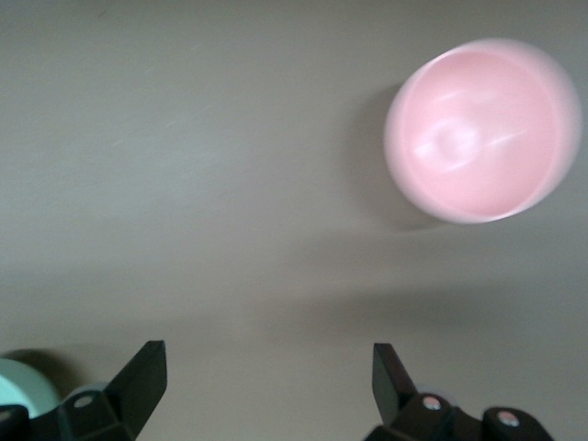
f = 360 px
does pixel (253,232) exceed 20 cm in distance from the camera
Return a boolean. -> True
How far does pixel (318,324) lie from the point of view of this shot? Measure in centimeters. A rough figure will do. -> Approx. 35 cm
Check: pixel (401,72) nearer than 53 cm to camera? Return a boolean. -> True
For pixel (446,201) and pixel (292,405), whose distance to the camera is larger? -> Pixel (292,405)
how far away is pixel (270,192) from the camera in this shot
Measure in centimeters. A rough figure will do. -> Approx. 34 cm
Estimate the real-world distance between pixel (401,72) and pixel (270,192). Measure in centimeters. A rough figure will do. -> Approx. 16 cm
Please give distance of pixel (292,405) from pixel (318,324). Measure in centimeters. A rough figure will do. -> Approx. 9 cm
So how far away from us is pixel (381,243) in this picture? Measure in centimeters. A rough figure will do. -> Approx. 34 cm
